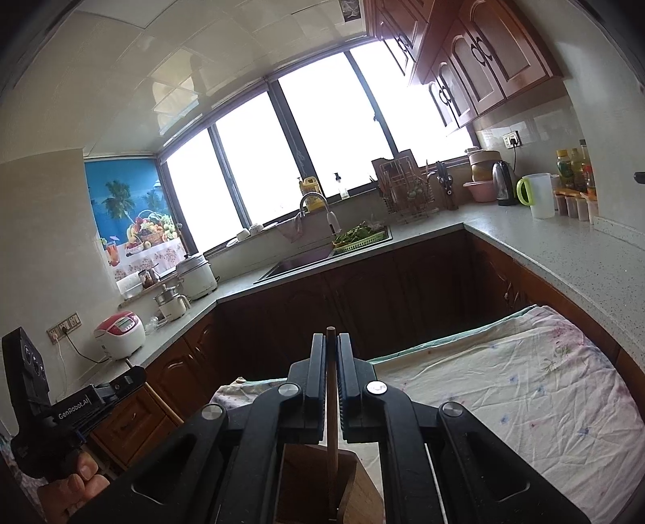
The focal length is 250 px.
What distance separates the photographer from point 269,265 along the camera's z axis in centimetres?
184.5

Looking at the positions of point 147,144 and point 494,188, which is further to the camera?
point 147,144

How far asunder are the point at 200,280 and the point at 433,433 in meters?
1.895

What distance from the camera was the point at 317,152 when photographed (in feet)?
5.729

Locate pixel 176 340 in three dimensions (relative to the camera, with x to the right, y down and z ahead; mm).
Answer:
(-773, 329, 1072)

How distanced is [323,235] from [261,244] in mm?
515

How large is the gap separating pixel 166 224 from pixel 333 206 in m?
1.592

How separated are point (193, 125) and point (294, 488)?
2.593 meters

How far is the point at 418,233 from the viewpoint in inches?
43.96

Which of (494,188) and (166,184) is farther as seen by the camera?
(166,184)

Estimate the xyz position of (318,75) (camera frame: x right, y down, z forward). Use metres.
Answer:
(-0.077, -1.608, 1.510)

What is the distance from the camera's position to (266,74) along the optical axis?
1.519 m

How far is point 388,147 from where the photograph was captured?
1.626m

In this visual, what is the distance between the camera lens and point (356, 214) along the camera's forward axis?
5.329 ft

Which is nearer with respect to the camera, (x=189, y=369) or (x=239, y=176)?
(x=189, y=369)

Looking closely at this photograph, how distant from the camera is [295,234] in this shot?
1.762 metres

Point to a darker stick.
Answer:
[331,423]

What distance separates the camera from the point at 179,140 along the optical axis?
1.833 metres
